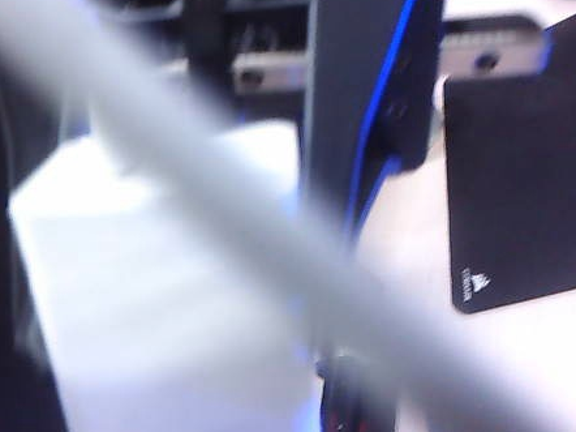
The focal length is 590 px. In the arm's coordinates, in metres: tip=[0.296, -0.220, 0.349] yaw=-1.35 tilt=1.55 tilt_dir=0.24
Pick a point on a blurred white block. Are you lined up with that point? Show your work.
Blurred white block: pixel (168, 291)
Going straight down, the gripper lands at: (198, 386)
Error right in the image ≈ 0.010 m, ignoring height (the point only appears left of the landing spot because of the viewpoint)
Error up in the image ≈ 0.003 m
Image right, in the arm's axes = (cos(yaw), sin(yaw)) = (cos(-1.35), sin(-1.35)) = (0.219, -0.976)
Image up, in the arm's axes = (-sin(yaw), cos(yaw)) = (0.976, 0.219)
Move = error right × image right + error up × image up = 0.010 × (0.219, -0.976) + 0.003 × (0.976, 0.219) = (0.005, -0.009) m
Target = tip + move = (0.296, -0.220) + (0.005, -0.009) = (0.301, -0.229) m
Distance to move = √(0.005² + (-0.009)²) = 0.010 m
Lined up (within 0.02 m)? 0.010 < 0.02, so yes
